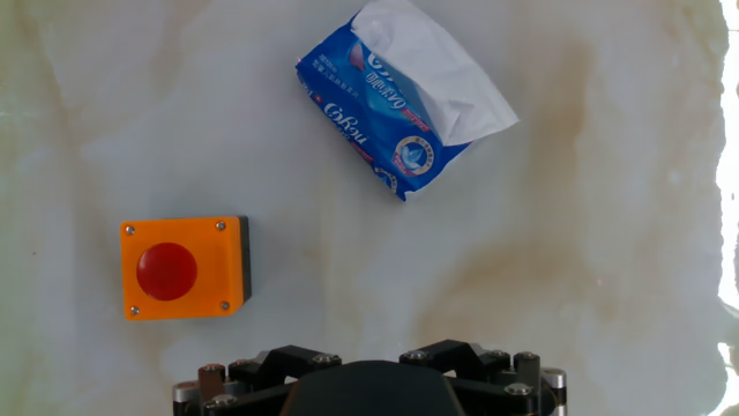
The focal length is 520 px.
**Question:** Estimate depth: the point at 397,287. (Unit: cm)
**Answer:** 43.7cm

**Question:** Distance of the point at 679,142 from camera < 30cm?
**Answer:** no

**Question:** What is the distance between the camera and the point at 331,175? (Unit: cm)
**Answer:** 43.5cm

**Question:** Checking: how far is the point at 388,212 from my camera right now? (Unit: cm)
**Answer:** 43.6cm

